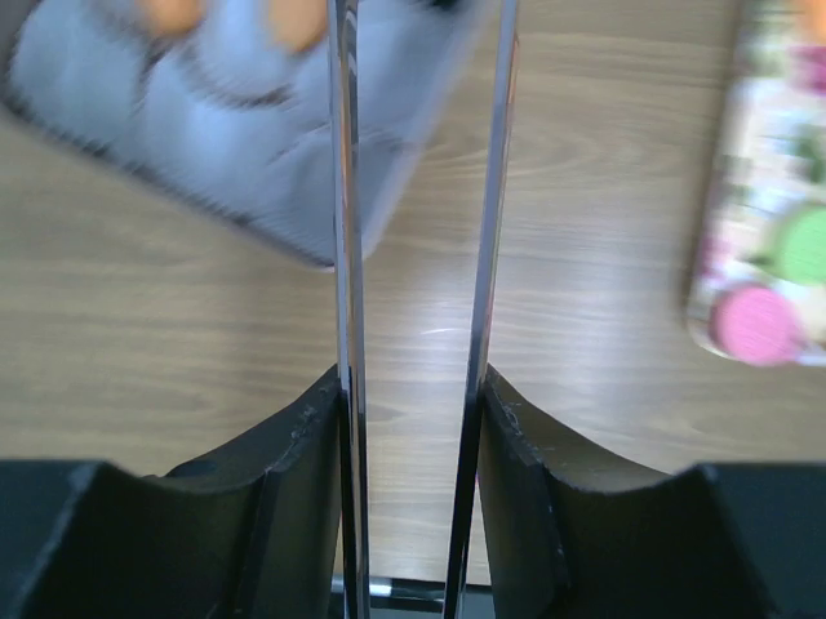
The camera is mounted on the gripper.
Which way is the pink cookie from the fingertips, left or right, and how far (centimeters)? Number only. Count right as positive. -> 19.5
